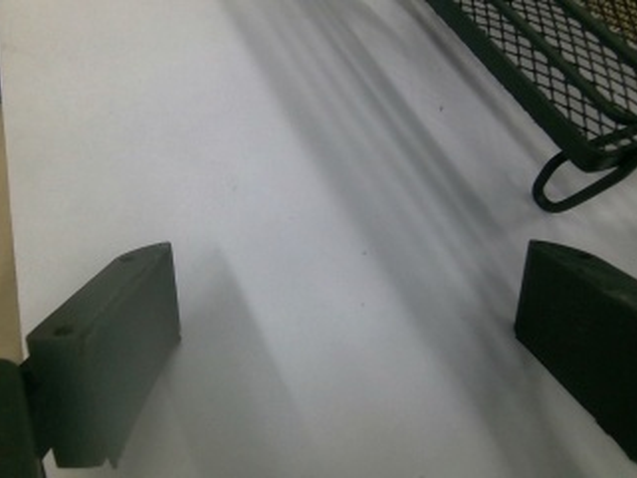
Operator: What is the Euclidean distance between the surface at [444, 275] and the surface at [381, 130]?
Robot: About 0.049 m
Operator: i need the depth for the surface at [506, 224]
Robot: About 0.114 m
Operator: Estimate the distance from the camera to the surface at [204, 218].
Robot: About 0.116 m
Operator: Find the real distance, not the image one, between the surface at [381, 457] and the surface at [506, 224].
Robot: About 0.066 m
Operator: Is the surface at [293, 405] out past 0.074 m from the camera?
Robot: Yes
